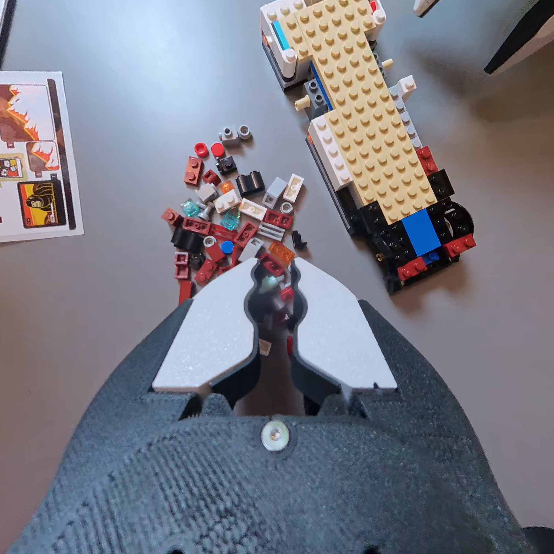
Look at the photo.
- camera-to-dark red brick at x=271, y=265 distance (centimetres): 14.8
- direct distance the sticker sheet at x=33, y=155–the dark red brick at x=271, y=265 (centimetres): 15.8
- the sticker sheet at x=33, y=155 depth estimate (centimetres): 14.0
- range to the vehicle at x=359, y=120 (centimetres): 13.3
